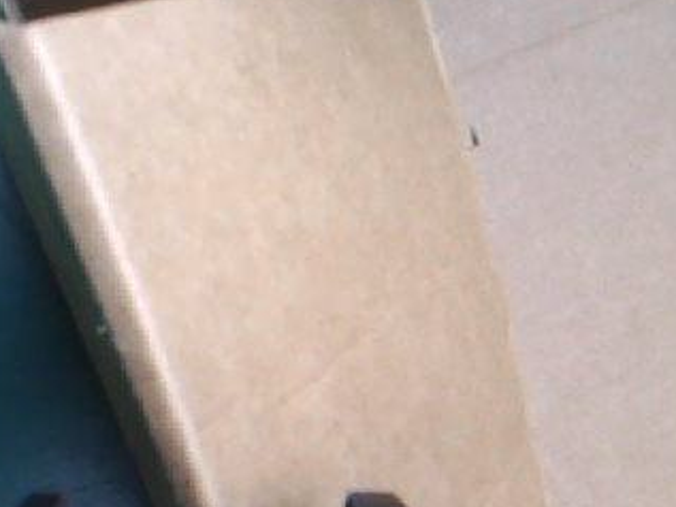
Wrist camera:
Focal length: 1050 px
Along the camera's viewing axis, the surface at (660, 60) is 25.7 centimeters out.
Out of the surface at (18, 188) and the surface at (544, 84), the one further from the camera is the surface at (544, 84).
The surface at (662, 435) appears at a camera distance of 26.1 centimeters.
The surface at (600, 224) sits 25.3 centimeters from the camera.
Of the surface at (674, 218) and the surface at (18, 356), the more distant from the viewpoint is the surface at (674, 218).
